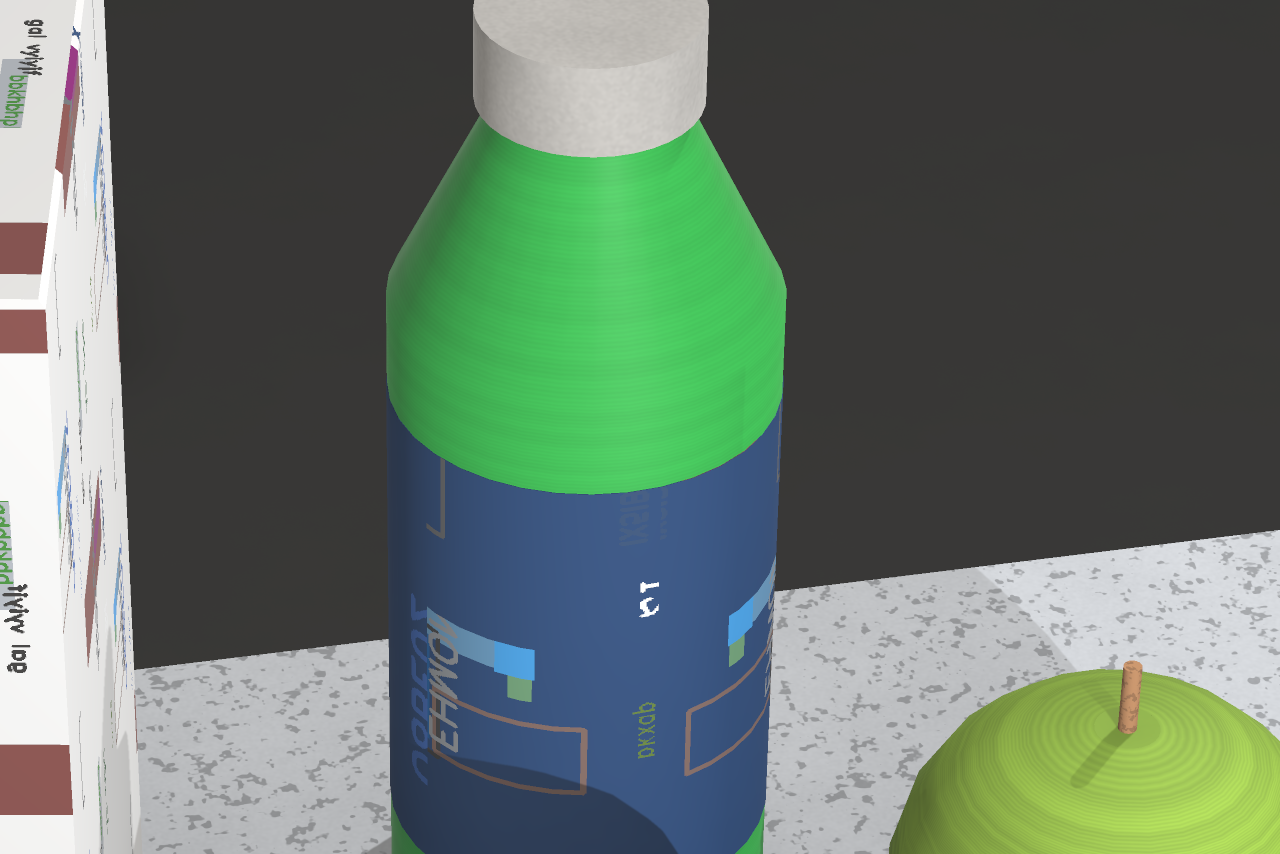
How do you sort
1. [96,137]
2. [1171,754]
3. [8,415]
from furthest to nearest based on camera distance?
[1171,754]
[96,137]
[8,415]

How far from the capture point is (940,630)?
0.803 meters

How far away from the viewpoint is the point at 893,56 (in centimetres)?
258.1

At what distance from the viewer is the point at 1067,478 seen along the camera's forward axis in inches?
90.27

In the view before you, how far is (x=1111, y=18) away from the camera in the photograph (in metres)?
2.615

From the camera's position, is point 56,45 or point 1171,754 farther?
point 1171,754

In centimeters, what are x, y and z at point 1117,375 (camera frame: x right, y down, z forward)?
(21.3, -2.3, 235.9)

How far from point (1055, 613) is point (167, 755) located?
138mm

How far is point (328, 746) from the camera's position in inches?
30.60

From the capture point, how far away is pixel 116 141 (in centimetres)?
250.4

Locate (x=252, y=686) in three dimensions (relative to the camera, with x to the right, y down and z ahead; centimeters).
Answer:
(-5.8, 3.9, 78.9)

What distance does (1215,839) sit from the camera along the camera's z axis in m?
0.680

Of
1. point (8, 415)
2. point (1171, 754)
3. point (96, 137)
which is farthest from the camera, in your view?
point (1171, 754)

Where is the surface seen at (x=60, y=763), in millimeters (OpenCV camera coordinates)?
(-66, 39, 605)

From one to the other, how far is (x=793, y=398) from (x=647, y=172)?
5.478 feet

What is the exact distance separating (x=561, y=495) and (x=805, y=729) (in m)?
0.113

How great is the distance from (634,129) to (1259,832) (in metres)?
0.123

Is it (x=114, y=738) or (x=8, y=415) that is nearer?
(x=8, y=415)

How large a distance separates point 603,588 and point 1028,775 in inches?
2.38

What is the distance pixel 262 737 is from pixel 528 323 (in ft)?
0.421

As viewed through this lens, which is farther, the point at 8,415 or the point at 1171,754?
the point at 1171,754

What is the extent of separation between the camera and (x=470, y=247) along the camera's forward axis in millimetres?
676

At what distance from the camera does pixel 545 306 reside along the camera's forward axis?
67.2 cm
